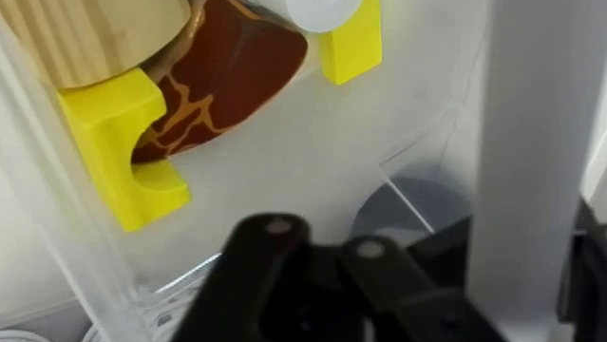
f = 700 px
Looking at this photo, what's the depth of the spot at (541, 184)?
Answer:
9.9 cm
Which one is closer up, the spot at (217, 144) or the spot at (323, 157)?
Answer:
the spot at (217, 144)
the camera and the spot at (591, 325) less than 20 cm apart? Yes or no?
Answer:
yes
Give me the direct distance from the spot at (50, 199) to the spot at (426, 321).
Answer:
24.2 cm
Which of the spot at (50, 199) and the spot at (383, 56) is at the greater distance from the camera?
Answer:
the spot at (383, 56)
